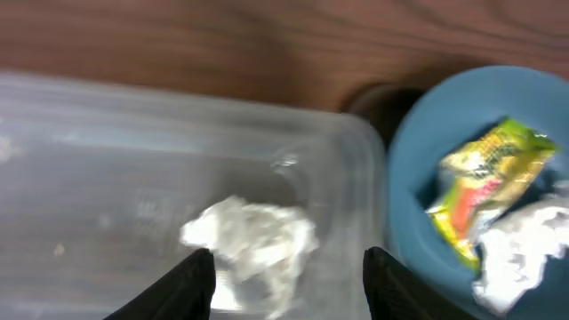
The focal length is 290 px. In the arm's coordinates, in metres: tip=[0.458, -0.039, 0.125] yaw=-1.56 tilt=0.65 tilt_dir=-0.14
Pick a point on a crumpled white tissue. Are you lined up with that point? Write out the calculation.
Crumpled white tissue: pixel (253, 239)
Spot straight below the gripper: (268, 241)
Gap right in the image ≈ -0.009 m
Gap up in the image ≈ 0.001 m
Image right, in the arm's axes = (cos(yaw), sin(yaw)) = (cos(-1.56), sin(-1.56)) = (0.011, -1.000)
Image up, in the arm's axes = (-sin(yaw), cos(yaw)) = (1.000, 0.011)
Move = gap right × image right + gap up × image up = -0.009 × (0.011, -1.000) + 0.001 × (1.000, 0.011) = (0.001, 0.009) m
Goal = tip + move = (0.458, -0.039) + (0.001, 0.009) = (0.459, -0.030) m
Distance to move = √(0.001² + 0.009²) = 0.009 m
Lined up (within 0.02 m)? 0.009 < 0.02, so yes
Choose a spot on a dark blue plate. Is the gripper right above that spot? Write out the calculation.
Dark blue plate: pixel (413, 186)
Spot straight below the gripper: (268, 241)
Gap right in the image ≈ 0.120 m
Gap up in the image ≈ 0.041 m
Image right, in the arm's axes = (cos(yaw), sin(yaw)) = (cos(-1.56), sin(-1.56)) = (0.011, -1.000)
Image up, in the arm's axes = (-sin(yaw), cos(yaw)) = (1.000, 0.011)
Move = gap right × image right + gap up × image up = 0.120 × (0.011, -1.000) + 0.041 × (1.000, 0.011) = (0.042, -0.120) m
Goal = tip + move = (0.458, -0.039) + (0.042, -0.120) = (0.500, -0.159) m
Distance to move = √(0.042² + (-0.120)²) = 0.127 m
Lined up (within 0.02 m)? 0.127 ≥ 0.02, so no
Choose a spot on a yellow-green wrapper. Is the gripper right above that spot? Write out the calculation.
Yellow-green wrapper: pixel (484, 181)
Spot straight below the gripper: (268, 241)
Gap right in the image ≈ 0.172 m
Gap up in the image ≈ 0.044 m
Image right, in the arm's axes = (cos(yaw), sin(yaw)) = (cos(-1.56), sin(-1.56)) = (0.011, -1.000)
Image up, in the arm's axes = (-sin(yaw), cos(yaw)) = (1.000, 0.011)
Move = gap right × image right + gap up × image up = 0.172 × (0.011, -1.000) + 0.044 × (1.000, 0.011) = (0.046, -0.172) m
Goal = tip + move = (0.458, -0.039) + (0.046, -0.172) = (0.504, -0.211) m
Distance to move = √(0.046² + (-0.172)²) = 0.178 m
Lined up (within 0.02 m)? 0.178 ≥ 0.02, so no
